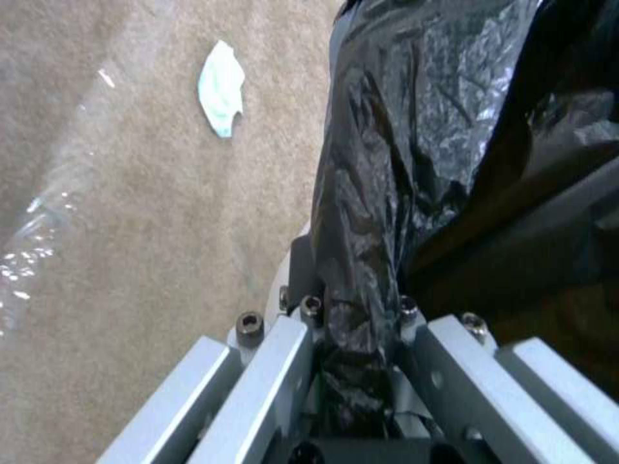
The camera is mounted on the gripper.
How far away does the spot at pixel x=356, y=92 sit from the point where this was shot?
(a) 33.5 inches (b) 4.4 inches (c) 17.1 inches (d) 8.7 inches

b

How far away does the spot at pixel x=183, y=96 sit from the point where this was shot?
(a) 49.2 inches (b) 19.2 inches (c) 30.7 inches (d) 12.0 inches

b

How far away does the spot at pixel x=291, y=162 sit from the point where this was shot?
(a) 48.2 inches (b) 23.3 inches

b

How far away does the spot at pixel x=69, y=399 sit from the point where this was shot?
(a) 12.5 inches (b) 123.5 inches (c) 26.8 inches (d) 57.5 inches

a

